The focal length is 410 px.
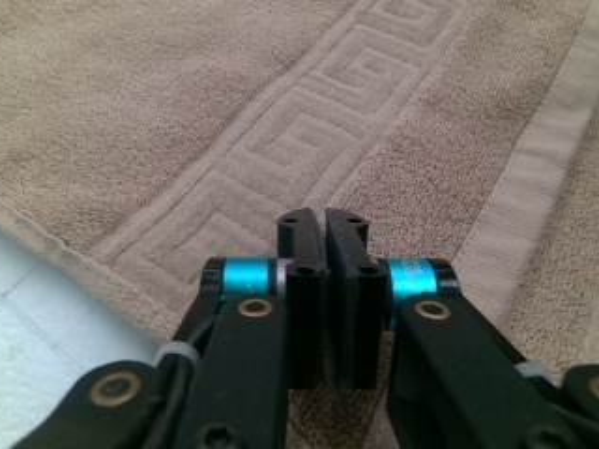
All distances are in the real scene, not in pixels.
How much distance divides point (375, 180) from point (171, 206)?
0.065m

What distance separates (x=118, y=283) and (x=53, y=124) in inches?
2.82

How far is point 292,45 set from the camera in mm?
174

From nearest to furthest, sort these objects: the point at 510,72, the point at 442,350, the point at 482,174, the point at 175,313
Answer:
the point at 442,350
the point at 175,313
the point at 482,174
the point at 510,72

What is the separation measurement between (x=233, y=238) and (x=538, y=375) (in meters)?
0.075

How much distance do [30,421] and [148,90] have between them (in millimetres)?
116

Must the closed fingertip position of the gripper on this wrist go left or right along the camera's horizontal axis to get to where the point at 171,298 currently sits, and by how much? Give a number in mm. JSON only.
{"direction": "left", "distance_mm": 36}

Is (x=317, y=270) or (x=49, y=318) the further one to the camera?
(x=49, y=318)

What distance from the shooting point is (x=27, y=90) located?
0.149 meters

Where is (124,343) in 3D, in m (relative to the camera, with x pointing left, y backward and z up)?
(0.045, -0.102, -0.031)

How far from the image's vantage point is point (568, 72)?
0.604 feet

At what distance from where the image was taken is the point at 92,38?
168 millimetres

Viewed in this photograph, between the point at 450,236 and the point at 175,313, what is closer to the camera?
the point at 175,313

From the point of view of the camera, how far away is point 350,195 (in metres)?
0.123

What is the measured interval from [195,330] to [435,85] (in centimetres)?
14.7

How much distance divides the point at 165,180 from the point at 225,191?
0.067 ft

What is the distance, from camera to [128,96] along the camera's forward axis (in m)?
0.151

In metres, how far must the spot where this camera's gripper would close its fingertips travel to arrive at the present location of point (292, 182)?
0.031

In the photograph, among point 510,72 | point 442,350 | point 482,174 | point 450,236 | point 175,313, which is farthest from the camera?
point 510,72

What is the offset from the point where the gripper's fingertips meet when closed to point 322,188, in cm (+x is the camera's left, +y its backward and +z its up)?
(-0.3, -1.4, 1.8)

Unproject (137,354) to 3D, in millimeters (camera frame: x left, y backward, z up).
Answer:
(40, -98, -32)

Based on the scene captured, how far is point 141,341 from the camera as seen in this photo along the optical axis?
0.324 ft

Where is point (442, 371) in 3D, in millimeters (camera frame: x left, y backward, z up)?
(-20, -59, -21)

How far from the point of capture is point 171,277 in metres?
0.114

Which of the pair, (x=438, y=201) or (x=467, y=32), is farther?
(x=467, y=32)

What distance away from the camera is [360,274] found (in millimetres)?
78

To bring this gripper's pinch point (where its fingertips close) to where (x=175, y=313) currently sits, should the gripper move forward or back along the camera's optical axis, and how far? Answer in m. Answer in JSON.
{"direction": "back", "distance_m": 0.021}
